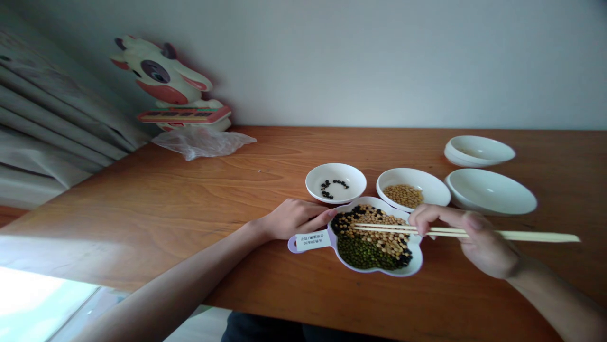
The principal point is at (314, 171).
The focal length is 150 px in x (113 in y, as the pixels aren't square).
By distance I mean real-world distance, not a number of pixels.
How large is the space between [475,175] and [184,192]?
636 millimetres

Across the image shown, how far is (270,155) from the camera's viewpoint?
0.44 meters

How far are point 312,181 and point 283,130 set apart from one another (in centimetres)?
33.7

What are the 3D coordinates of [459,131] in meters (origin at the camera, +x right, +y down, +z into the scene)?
(0.461, -0.171, 0.470)

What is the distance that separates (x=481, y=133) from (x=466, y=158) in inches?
10.17

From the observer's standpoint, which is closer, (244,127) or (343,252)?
(343,252)

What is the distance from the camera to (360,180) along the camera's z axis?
29.0 cm

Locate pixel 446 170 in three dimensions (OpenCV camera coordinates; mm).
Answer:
(329, -5, 367)

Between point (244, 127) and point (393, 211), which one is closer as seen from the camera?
point (393, 211)

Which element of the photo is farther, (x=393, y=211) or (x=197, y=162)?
(x=197, y=162)

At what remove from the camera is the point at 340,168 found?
0.31 m

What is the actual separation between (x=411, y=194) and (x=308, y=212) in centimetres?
21.8

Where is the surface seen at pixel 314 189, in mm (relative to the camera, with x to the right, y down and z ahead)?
(-2, 50, 312)

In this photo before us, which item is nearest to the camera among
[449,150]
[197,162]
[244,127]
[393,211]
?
[393,211]

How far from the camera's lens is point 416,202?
0.944 feet

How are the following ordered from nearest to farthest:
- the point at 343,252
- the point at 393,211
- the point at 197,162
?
the point at 343,252 → the point at 393,211 → the point at 197,162

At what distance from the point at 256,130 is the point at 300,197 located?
0.40m

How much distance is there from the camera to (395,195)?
302 millimetres

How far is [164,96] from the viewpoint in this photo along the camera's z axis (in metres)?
0.43

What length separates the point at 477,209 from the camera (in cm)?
24.2

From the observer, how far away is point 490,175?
0.911 feet

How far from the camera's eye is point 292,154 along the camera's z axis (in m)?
0.43

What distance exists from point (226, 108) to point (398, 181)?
593mm
